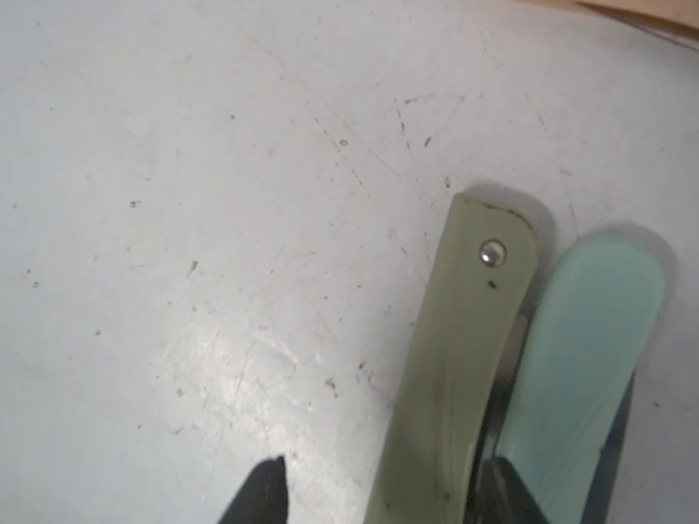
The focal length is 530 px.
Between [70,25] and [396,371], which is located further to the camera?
[70,25]

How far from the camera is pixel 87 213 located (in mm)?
150

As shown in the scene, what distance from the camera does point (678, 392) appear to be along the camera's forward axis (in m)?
0.113

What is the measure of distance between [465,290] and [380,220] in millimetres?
27

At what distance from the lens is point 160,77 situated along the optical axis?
144 mm

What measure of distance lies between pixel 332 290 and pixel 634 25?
9.1cm

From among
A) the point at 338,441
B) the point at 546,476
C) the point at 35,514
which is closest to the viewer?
the point at 546,476

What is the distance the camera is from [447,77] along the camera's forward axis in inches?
4.89

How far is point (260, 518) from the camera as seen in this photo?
84mm

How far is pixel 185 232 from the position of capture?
0.468ft

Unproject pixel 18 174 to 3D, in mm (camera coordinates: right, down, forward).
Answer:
(-93, -24, 155)

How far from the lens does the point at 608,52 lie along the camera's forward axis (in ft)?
0.376

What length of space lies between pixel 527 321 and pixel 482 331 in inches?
0.46

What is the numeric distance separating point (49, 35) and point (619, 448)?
0.580 feet

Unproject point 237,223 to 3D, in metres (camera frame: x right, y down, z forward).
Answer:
(-0.028, -0.010, 0.139)

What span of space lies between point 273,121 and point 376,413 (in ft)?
0.233

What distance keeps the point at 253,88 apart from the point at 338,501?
9.6 cm

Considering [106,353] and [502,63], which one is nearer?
[502,63]

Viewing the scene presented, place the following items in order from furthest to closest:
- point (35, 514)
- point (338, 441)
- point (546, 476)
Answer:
point (35, 514)
point (338, 441)
point (546, 476)

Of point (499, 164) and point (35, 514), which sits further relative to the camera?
point (35, 514)

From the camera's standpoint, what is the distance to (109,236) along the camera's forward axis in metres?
0.148

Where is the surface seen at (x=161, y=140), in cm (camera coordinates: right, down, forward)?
(-5.0, -3.1, 14.4)

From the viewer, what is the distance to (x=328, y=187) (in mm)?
133
